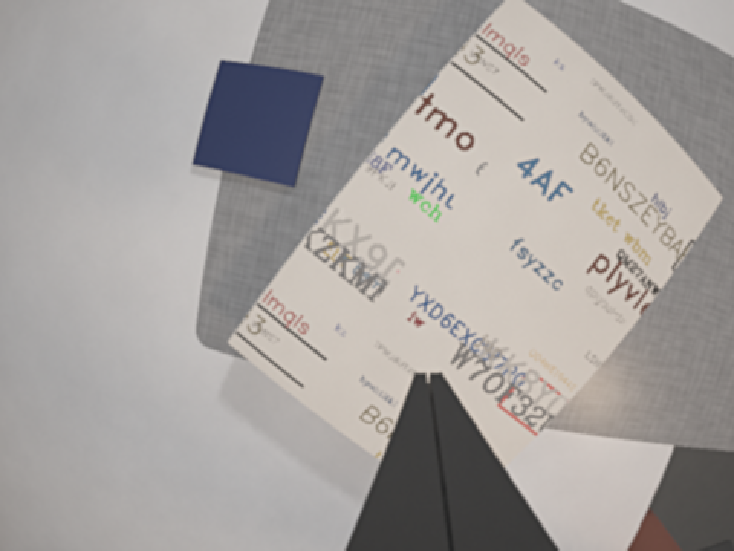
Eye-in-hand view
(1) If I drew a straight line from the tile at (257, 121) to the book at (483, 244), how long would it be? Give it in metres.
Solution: 0.147 metres.
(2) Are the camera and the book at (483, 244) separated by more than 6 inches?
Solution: Yes.
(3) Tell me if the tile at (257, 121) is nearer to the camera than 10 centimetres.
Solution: No.
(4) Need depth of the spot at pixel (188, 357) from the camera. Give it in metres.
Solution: 0.275 metres.
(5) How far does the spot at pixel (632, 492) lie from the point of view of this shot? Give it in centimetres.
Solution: 26.2 centimetres.
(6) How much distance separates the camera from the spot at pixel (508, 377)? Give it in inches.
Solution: 8.8 inches.
